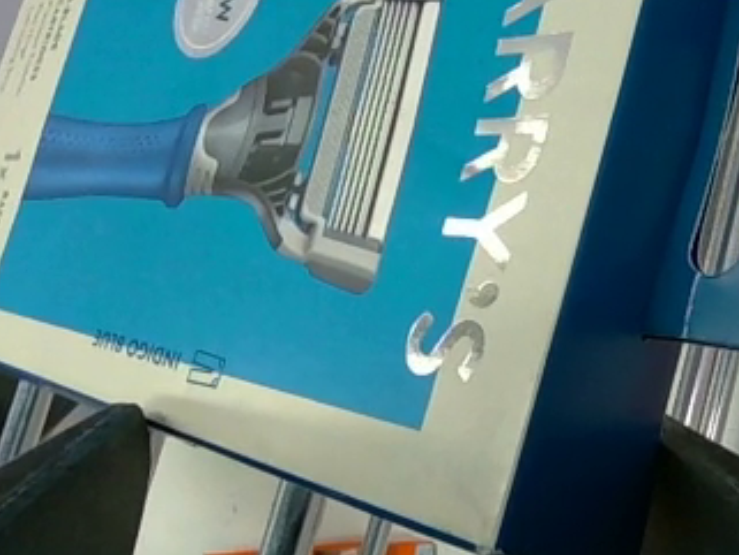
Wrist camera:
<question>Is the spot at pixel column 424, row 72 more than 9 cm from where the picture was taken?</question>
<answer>yes</answer>
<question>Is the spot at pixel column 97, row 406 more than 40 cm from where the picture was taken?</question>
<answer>no</answer>
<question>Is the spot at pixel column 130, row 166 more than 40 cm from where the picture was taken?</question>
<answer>no</answer>
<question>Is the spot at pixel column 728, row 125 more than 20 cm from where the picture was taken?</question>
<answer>no</answer>
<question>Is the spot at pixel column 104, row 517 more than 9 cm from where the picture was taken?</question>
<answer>yes</answer>
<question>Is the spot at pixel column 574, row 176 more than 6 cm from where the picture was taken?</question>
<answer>yes</answer>
